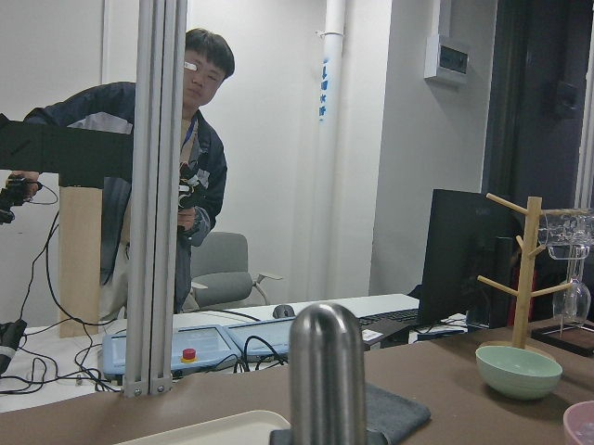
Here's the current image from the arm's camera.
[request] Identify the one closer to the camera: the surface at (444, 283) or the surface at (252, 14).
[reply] surface at (444, 283)
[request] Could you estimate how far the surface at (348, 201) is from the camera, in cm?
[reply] 270
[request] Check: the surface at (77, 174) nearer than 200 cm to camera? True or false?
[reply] True.
